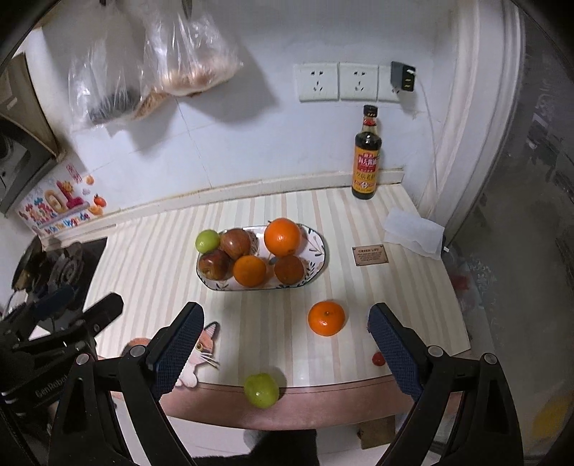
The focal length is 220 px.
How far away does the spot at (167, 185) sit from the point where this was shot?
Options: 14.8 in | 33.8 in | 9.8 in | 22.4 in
22.4 in
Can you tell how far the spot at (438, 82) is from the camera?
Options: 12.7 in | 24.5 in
12.7 in
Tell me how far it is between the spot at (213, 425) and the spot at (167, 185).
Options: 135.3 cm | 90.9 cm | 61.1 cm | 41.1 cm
61.1 cm
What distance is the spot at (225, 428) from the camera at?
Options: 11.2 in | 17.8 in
11.2 in
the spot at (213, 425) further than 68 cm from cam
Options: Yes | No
No
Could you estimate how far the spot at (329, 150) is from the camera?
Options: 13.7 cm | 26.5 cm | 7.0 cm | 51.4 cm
51.4 cm
